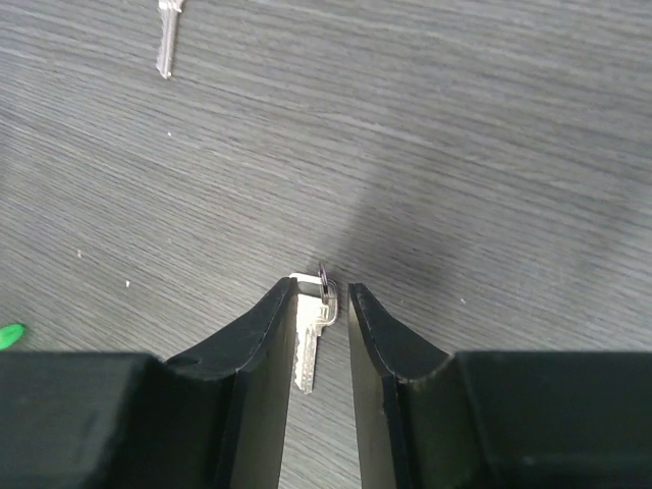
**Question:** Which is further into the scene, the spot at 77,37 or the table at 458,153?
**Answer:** the spot at 77,37

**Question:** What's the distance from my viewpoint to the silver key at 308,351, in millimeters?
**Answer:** about 170 millimeters

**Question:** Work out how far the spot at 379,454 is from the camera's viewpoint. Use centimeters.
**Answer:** about 6.9 centimeters

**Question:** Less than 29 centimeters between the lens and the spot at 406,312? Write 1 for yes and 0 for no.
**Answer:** 1

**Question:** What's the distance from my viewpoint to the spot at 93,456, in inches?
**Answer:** about 1.2 inches

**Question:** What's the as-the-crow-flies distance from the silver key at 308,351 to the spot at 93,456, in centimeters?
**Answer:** about 14.4 centimeters

